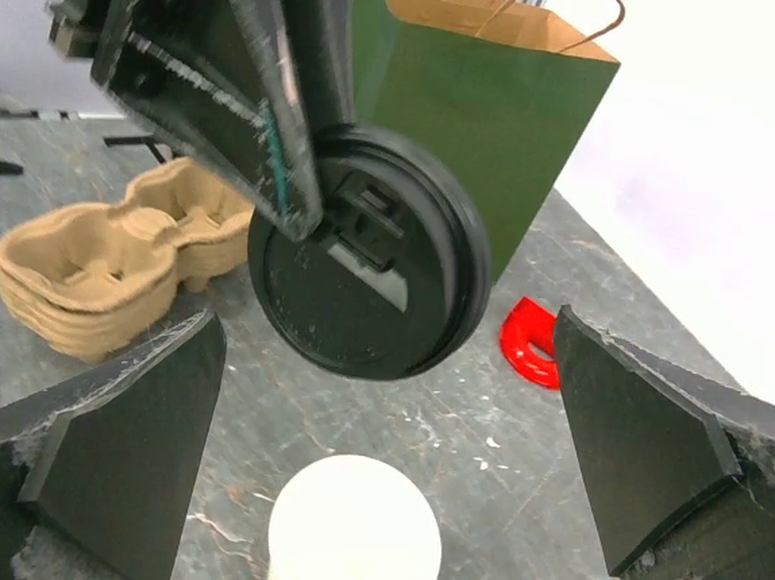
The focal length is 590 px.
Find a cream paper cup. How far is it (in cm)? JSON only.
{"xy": [355, 532], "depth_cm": 29.7}
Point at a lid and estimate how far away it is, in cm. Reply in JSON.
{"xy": [370, 290], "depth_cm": 19.1}
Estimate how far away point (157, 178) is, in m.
0.502
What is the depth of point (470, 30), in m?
0.549
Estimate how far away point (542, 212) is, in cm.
81.5
